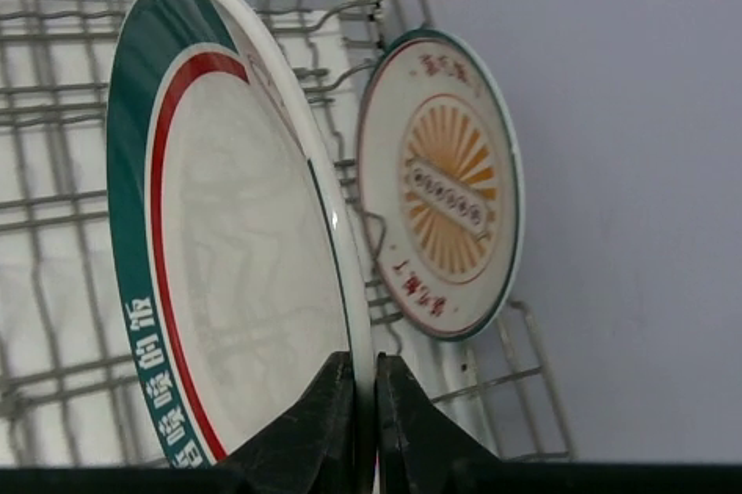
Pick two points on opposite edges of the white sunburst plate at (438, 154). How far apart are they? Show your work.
Physical size ~ 19.0 cm
Opposite edges: (428, 30), (453, 339)
Size in the image = sqrt((453 - 428)**2 + (339 - 30)**2) = 310 px
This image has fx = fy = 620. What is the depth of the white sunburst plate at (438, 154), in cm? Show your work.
Distance from the camera = focal length * physical size / size in the image = 620 * 19.0 / 310 = 38.0 cm
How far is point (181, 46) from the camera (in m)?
0.197
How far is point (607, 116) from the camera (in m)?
0.373
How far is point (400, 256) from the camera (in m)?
0.463
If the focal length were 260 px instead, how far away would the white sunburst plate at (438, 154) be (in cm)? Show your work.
Distance from the camera = focal length * physical size / size in the image = 260 * 19.0 / 310 = 15.9 cm
